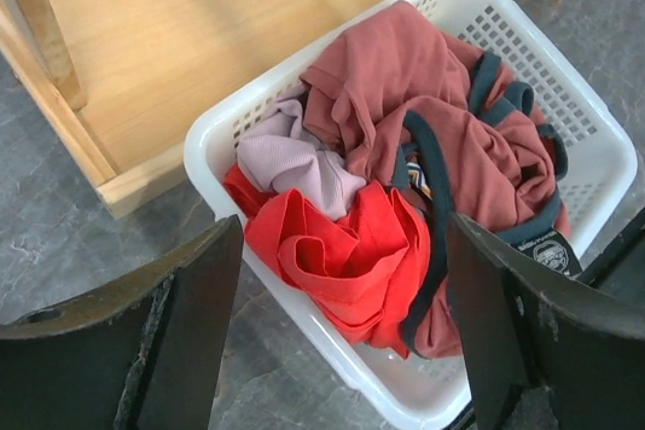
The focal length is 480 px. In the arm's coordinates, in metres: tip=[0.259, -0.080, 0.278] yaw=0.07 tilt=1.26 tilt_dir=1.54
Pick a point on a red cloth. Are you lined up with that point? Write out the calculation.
Red cloth: at (312, 256)
Going straight down, the gripper lands at: (269, 286)
Gap right in the image ≈ 0.020 m
Gap up in the image ≈ 0.015 m
Image right, in the arm's axes = (cos(yaw), sin(yaw)) = (cos(0.07), sin(0.07)) = (0.998, 0.070)
Image up, in the arm's axes = (-sin(yaw), cos(yaw)) = (-0.070, 0.998)
Move = gap right · image right + gap up · image up = 0.020 · (0.998, 0.070) + 0.015 · (-0.070, 0.998) = (0.019, 0.016) m
New position = tip + move = (0.259, -0.080) + (0.019, 0.016) = (0.278, -0.064) m
Distance to move = √(0.019² + 0.016²) = 0.025 m
Lined up (within 0.02 m)? 0.025 ≥ 0.02, so no
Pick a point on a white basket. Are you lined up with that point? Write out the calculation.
White basket: at (419, 395)
Going straight down, the gripper lands at: (269, 286)
Gap right in the image ≈ 0.108 m
Gap up in the image ≈ -0.067 m
Image right, in the arm's axes = (cos(yaw), sin(yaw)) = (cos(0.07), sin(0.07)) = (0.998, 0.070)
Image up, in the arm's axes = (-sin(yaw), cos(yaw)) = (-0.070, 0.998)
Move = gap right · image right + gap up · image up = 0.108 · (0.998, 0.070) + (-0.067) · (-0.070, 0.998) = (0.112, -0.059) m
New position = tip + move = (0.259, -0.080) + (0.112, -0.059) = (0.371, -0.139) m
Distance to move = √(0.112² + (-0.059)²) = 0.127 m
Lined up (within 0.02 m)? 0.127 ≥ 0.02, so no
